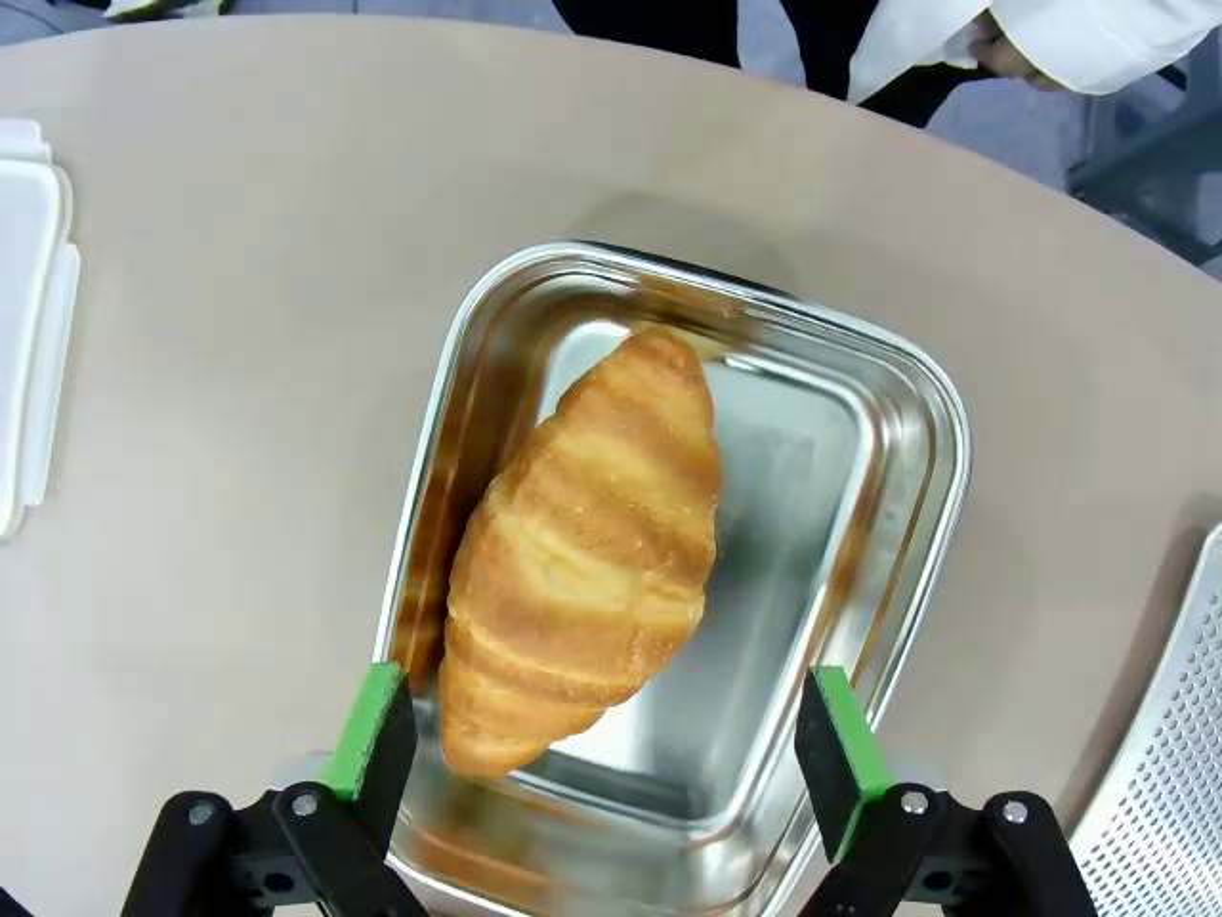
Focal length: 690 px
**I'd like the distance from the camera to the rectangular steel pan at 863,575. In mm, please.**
185 millimeters.

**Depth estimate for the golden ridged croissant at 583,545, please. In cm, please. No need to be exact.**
Looks like 17 centimeters.

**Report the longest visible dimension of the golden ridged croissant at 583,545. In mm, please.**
My estimate is 121 millimeters.

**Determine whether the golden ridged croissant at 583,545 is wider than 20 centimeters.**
no

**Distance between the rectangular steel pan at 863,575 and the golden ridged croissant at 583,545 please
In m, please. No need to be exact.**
Straight line: 0.08 meters.

